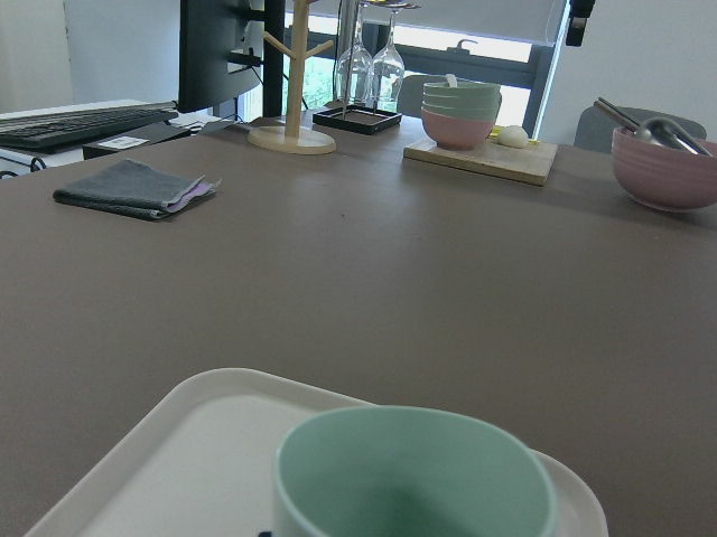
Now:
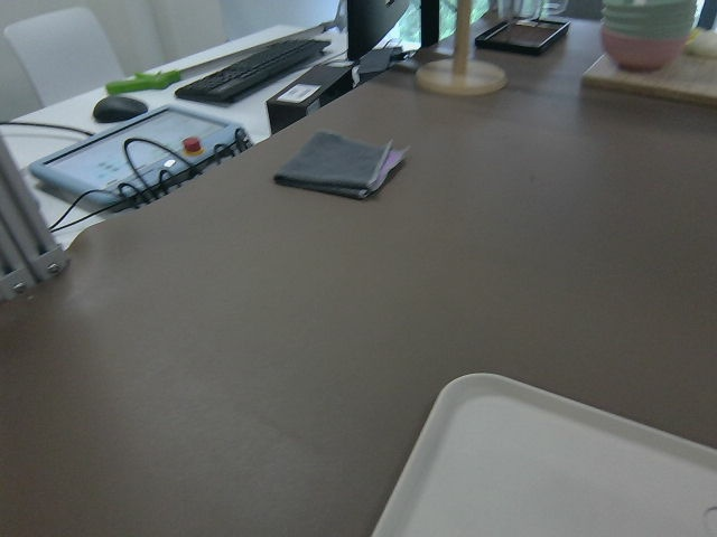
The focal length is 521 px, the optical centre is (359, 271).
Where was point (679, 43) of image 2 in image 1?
[486, 125]
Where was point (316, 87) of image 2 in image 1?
[145, 140]
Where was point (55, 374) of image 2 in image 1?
out of view
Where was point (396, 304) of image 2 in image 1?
[161, 312]
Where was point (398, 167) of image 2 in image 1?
[206, 196]
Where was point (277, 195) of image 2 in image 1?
[54, 211]
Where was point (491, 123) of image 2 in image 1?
[313, 174]
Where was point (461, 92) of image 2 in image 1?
[289, 149]
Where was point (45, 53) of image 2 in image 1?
out of view
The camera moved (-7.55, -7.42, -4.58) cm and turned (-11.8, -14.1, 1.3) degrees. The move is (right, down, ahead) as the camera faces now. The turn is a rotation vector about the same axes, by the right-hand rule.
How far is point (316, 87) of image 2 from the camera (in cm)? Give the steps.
Same point in image 1: (145, 140)
Lens distortion: small
With the camera's turn undone = (145, 140) rotated by (11.8, 14.1, -1.3) degrees = (270, 35)
Shift in y = 35 − 87 = -52 px
Pixels from centre = 35 − 271 = -236 px
Depth = (focal length × move down − pixels from centre × move ahead) ÷ shift = (521 × (-7.42) − (-236) × (-4.58)) ÷ (-52) = (-3865.82 − 1080.88) ÷ (-52) = -4946.7 ÷ (-52) = 95.1 cm
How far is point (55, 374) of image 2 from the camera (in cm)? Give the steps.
Same point in image 1: out of view, so can't triangulate
Depth ≈ 38.0 cm
